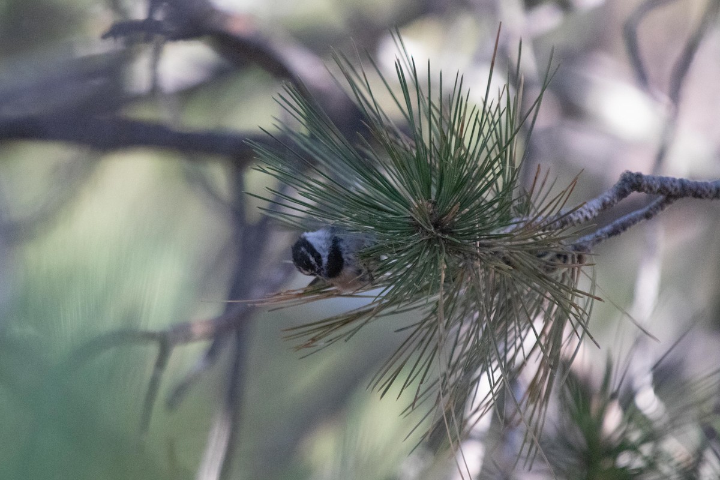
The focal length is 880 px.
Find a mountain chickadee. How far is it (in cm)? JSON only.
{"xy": [332, 257], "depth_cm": 54.3}
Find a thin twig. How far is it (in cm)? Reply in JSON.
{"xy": [621, 224], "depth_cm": 56.6}
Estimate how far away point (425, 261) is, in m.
0.51
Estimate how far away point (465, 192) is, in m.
0.51
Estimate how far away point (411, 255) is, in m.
0.52
